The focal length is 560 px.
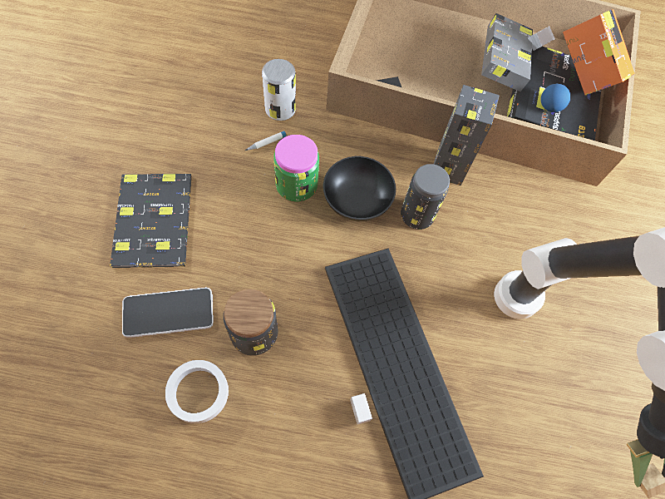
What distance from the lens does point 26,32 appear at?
1.27m

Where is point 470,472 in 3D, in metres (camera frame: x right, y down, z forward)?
(0.225, 0.366, 0.917)

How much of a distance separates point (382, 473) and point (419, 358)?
202 millimetres

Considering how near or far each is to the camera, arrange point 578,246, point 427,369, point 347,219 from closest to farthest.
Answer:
point 578,246
point 427,369
point 347,219

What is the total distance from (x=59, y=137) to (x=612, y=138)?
1.14 metres

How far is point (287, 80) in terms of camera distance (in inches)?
43.40

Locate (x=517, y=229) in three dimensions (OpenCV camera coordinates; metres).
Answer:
(0.374, -0.041, 1.130)

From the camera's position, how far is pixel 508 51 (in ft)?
3.85

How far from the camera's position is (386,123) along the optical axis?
1.21 meters

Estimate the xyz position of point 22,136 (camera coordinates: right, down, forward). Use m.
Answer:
(-0.642, -0.233, 1.157)

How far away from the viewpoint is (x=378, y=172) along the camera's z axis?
1136mm

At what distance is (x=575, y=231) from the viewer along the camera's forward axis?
1135 millimetres

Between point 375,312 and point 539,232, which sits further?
point 539,232

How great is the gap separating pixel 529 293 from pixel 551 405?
0.660ft

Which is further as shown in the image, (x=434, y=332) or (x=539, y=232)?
(x=539, y=232)

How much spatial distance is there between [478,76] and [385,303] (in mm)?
606

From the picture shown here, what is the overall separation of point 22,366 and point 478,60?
114.0 centimetres

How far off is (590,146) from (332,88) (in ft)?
1.72

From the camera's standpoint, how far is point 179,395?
3.147 ft

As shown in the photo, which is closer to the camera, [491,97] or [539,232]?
[491,97]

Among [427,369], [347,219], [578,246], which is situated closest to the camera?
[578,246]

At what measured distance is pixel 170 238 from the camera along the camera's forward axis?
3.509ft

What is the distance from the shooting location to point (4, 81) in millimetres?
1212
